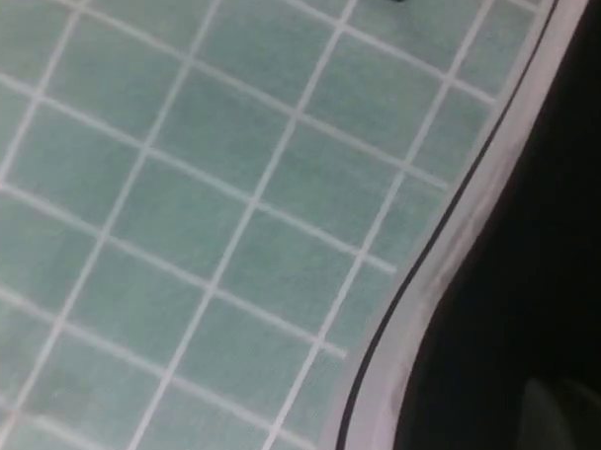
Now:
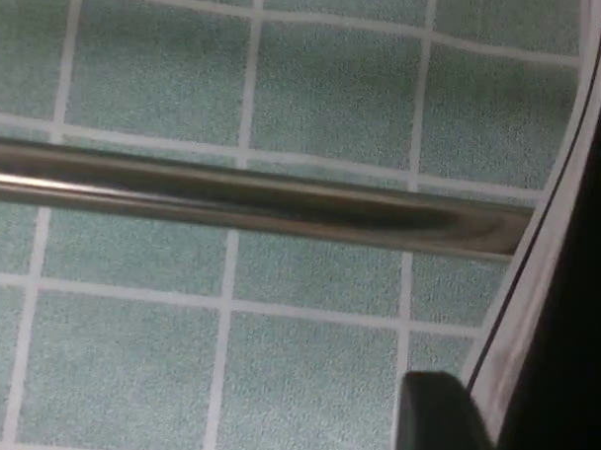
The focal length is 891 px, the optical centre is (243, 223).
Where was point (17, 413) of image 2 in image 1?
[455, 71]
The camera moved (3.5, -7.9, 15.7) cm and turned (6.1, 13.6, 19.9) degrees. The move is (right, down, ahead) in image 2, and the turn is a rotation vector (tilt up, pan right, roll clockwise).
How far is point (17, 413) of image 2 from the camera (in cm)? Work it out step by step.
Match in image 1: (455, 71)
Lens distortion: small
Without the rotation = (455, 71) rotated by (-6.1, -13.6, -19.9) degrees = (196, 143)
Parallax in y = 143 - 413 = -270 px
Pixels from centre = 143 - 223 = -80 px
Depth = (focal length * move down - pixels from centre * move ahead) / parallax = (891 * (-7.9) - (-80) * 15.7) / (-270) = (-7038.9 - (-1256)) / (-270) = -5782.9 / (-270) = 21.4 cm
